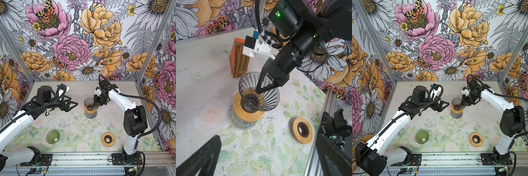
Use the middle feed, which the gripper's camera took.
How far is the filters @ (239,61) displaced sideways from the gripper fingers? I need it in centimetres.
12.3 centimetres left
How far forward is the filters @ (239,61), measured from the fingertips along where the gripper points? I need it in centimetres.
36.6 centimetres
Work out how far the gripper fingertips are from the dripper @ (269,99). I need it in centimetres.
19.7 centimetres
